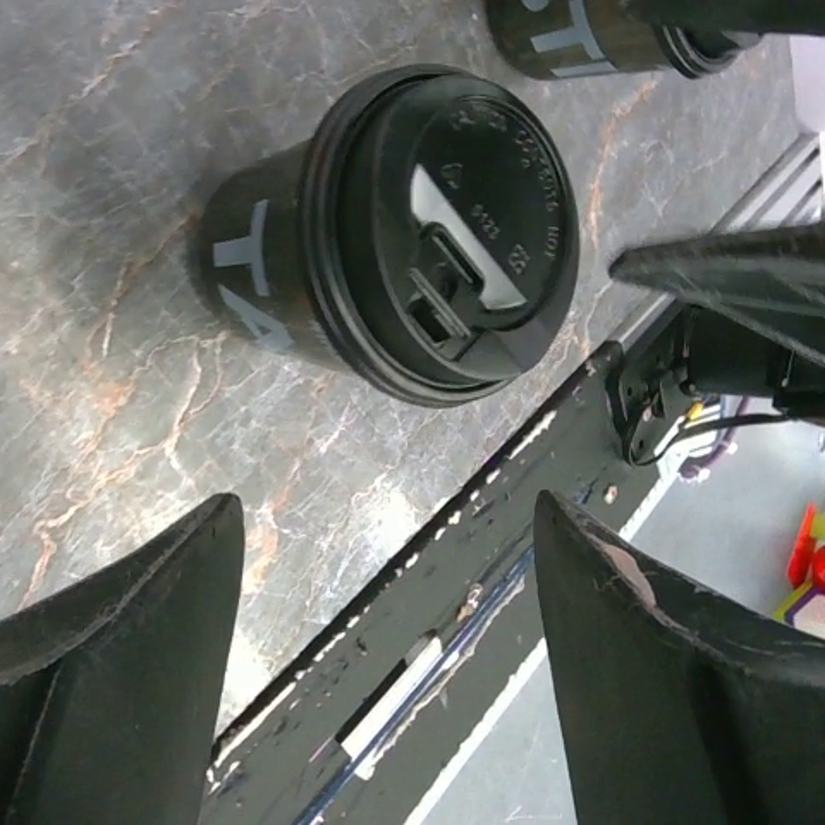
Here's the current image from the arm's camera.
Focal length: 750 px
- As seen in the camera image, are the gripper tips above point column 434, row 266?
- no
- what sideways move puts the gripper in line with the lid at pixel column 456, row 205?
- 0.7 in right
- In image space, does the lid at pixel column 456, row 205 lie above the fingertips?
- yes
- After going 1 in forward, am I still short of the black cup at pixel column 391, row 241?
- yes
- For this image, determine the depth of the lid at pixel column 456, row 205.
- 7.4 in
